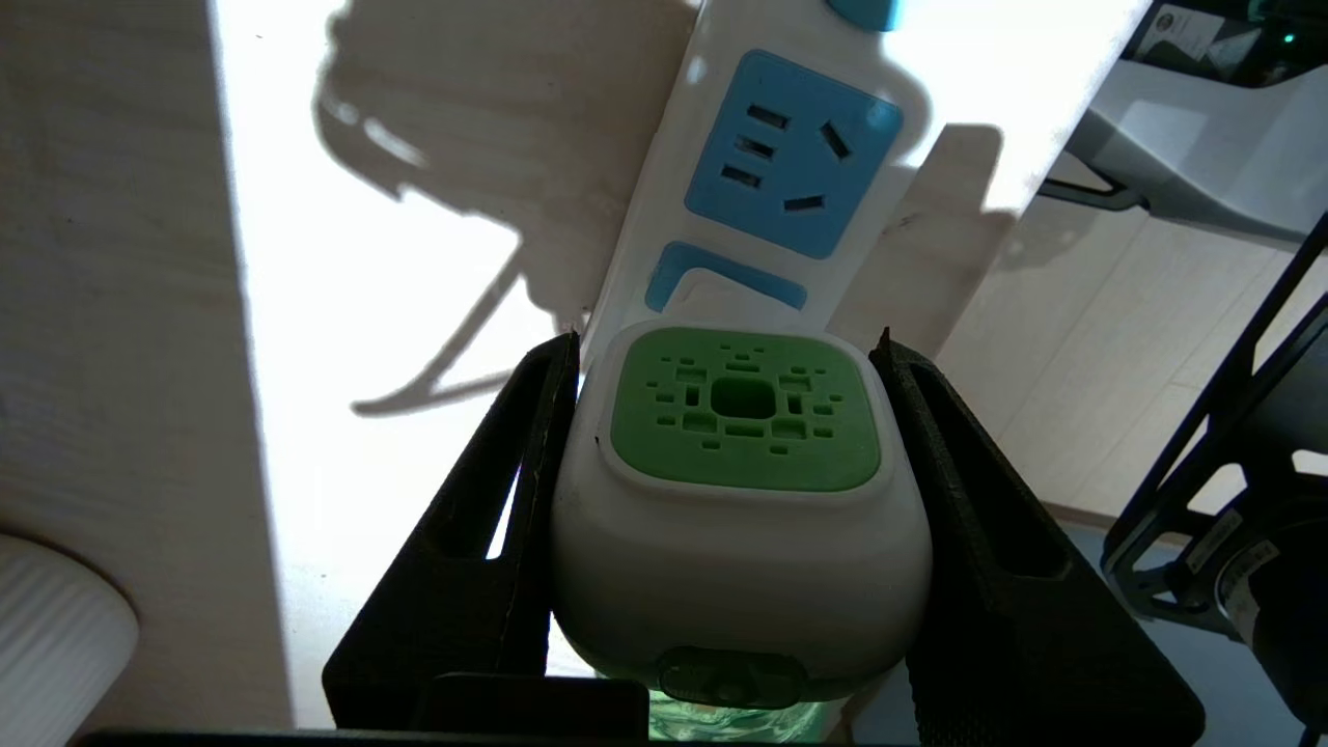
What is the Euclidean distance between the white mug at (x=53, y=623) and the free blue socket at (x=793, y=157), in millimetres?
~320 millimetres

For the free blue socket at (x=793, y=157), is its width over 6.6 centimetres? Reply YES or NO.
NO

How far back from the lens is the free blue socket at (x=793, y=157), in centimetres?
That's 16.0 centimetres.

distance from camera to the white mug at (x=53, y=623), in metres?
Close to 0.258 metres.

